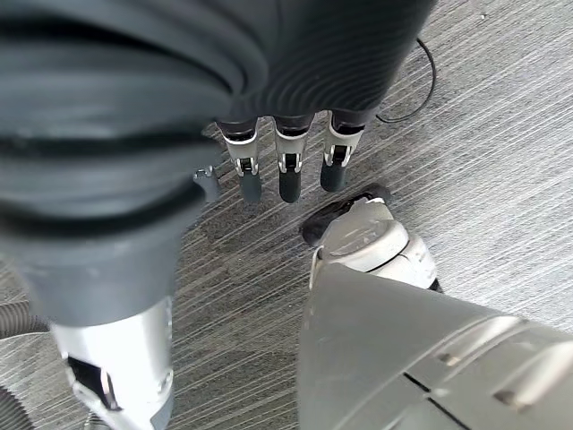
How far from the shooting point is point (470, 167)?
519mm

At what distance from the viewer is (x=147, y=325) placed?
65 millimetres

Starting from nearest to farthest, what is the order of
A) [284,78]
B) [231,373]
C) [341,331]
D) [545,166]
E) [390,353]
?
[284,78] → [390,353] → [341,331] → [545,166] → [231,373]

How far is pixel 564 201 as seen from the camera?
0.507 m

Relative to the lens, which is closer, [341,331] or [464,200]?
[341,331]

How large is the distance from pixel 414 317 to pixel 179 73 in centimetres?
14.9

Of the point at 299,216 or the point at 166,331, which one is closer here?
the point at 166,331

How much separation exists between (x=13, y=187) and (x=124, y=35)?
0.028m

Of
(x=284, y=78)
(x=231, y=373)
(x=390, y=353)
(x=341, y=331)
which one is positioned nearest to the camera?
(x=284, y=78)

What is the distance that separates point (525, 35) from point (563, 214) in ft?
1.064

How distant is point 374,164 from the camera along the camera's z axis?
54.0cm

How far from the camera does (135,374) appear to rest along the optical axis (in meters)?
0.067

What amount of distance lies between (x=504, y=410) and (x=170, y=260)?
0.366 feet

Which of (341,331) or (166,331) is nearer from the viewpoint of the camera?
(166,331)

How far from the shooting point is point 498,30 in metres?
0.474

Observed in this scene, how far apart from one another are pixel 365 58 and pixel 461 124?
0.557 metres

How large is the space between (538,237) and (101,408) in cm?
70.7

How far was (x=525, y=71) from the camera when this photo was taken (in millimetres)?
480

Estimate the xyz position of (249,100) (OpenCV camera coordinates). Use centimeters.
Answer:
(-0.6, -3.6, 7.9)

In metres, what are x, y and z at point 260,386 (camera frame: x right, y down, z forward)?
(-0.027, 0.370, 0.662)

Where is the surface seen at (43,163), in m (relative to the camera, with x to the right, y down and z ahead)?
(-0.033, -0.010, 0.041)

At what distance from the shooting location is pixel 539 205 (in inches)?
20.24

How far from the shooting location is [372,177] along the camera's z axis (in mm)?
545
